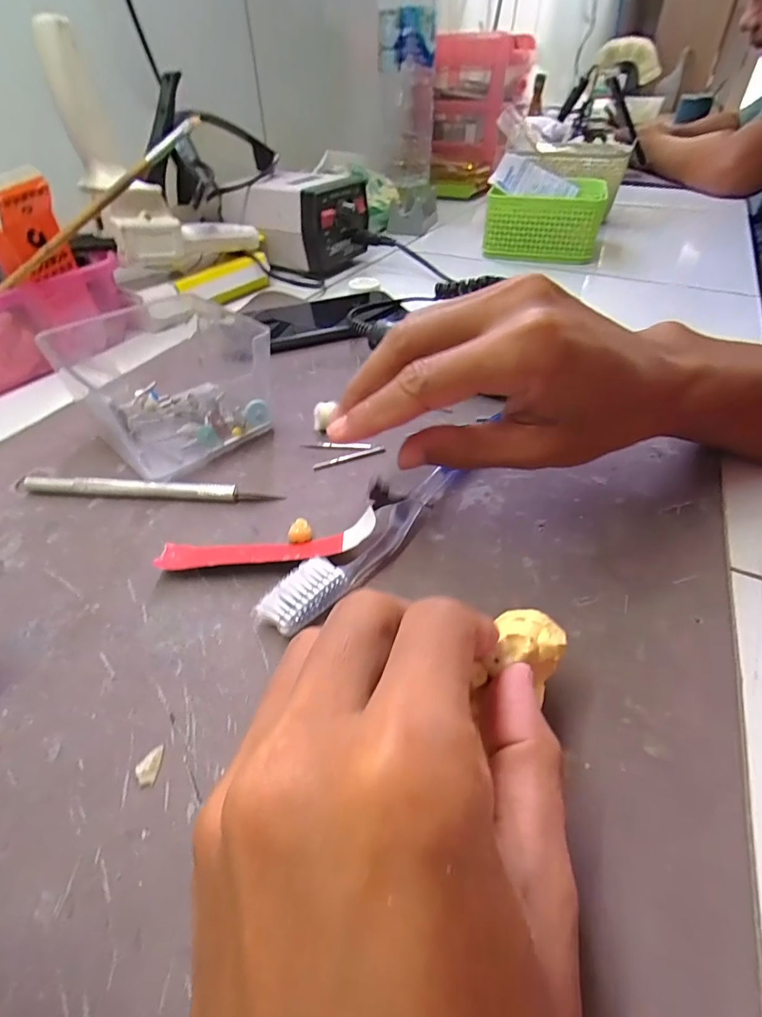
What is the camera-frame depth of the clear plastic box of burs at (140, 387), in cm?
27.5
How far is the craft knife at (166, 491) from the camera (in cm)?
24.6
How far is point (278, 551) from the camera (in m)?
0.21
